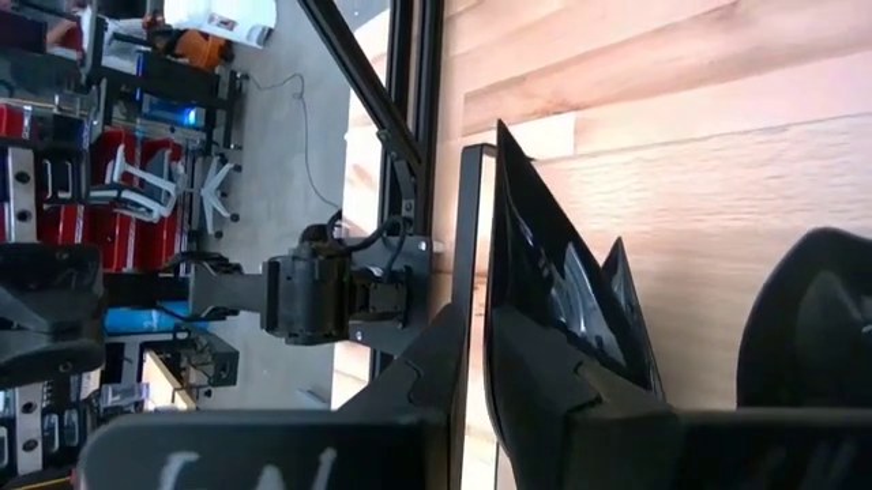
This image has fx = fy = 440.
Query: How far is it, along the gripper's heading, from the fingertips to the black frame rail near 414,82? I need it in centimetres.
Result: It's 42.1cm.
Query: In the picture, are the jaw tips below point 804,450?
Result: No.
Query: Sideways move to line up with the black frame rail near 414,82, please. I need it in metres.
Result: Probably 0.039m left.
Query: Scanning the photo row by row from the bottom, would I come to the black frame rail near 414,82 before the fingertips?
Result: No.
